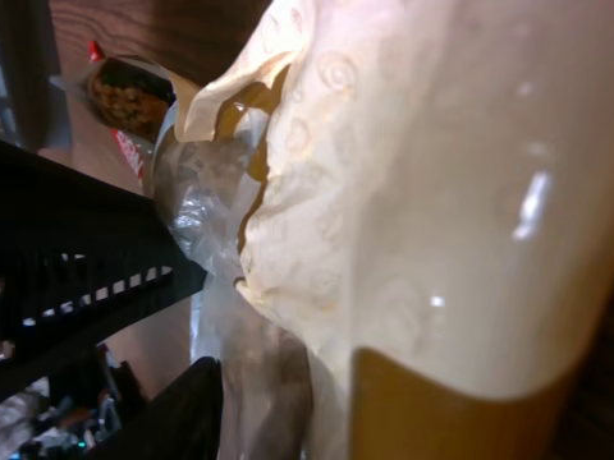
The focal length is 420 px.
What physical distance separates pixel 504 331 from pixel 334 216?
4.0 centimetres

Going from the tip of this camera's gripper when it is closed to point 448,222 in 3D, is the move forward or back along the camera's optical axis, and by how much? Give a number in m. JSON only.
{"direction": "back", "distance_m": 0.018}

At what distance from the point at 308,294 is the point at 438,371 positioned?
0.03 m

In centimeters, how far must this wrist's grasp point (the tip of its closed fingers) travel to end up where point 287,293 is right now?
2.1

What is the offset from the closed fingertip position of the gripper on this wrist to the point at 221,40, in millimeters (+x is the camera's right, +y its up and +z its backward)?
(-33, 103, -54)

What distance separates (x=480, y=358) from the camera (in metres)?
0.08

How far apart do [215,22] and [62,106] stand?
1.083 ft

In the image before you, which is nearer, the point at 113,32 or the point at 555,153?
the point at 555,153

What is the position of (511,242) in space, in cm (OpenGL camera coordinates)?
(3.6, -0.2, -7.2)

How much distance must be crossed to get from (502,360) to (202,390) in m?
0.06

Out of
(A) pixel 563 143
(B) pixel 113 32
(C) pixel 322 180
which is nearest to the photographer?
(A) pixel 563 143

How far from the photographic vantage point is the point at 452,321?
0.08 metres

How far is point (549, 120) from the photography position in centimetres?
6.6

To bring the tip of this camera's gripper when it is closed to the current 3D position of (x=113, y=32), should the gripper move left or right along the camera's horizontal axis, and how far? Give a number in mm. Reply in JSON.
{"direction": "left", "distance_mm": 115}

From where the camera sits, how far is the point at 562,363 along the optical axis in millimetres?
79

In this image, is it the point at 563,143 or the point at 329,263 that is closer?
the point at 563,143

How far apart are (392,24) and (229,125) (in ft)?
0.20

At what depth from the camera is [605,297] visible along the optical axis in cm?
7.3

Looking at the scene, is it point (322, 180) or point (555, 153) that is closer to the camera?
point (555, 153)

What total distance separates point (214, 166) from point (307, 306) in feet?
0.18

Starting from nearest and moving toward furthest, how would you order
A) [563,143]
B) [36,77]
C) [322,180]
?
[563,143]
[322,180]
[36,77]

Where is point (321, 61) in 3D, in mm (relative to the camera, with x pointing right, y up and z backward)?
(3, 34, -83)

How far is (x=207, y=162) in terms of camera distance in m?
0.12

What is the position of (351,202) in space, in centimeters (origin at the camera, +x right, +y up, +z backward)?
(0.9, 0.6, -8.5)

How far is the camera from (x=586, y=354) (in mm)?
76

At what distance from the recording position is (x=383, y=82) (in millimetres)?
76

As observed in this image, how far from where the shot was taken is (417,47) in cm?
7.3
